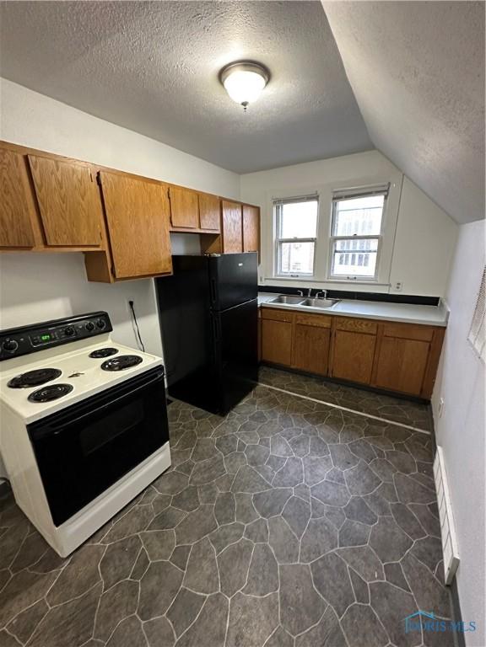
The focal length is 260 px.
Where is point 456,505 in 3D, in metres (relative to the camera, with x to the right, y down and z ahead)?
(1.11, 0.95, 1.34)

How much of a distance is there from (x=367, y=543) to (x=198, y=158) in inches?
144

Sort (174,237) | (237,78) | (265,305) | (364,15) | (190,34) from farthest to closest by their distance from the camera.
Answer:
1. (265,305)
2. (174,237)
3. (237,78)
4. (190,34)
5. (364,15)

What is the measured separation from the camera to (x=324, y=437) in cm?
223

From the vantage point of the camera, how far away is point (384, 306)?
294 centimetres

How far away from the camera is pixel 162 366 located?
5.80ft

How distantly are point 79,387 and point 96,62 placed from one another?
1763 mm

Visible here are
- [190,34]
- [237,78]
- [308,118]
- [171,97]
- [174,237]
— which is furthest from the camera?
[174,237]

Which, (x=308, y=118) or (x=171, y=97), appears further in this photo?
(x=308, y=118)

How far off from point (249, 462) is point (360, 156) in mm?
3320

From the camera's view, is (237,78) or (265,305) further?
(265,305)

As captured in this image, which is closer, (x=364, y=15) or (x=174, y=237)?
(x=364, y=15)

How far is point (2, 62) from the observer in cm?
139

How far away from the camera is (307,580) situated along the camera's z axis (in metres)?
1.29

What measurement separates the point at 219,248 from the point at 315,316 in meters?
1.33

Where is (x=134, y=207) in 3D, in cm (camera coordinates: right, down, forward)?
(-80, -86, 190)

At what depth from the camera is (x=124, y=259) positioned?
1.90 meters

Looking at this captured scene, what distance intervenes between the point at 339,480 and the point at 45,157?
8.97 ft

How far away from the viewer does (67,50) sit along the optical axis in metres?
1.30

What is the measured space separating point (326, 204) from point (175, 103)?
2040mm

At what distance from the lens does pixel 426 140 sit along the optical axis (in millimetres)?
1337

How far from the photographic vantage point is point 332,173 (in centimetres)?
306

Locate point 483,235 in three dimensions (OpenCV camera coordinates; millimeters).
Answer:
(1511, -553, 1617)
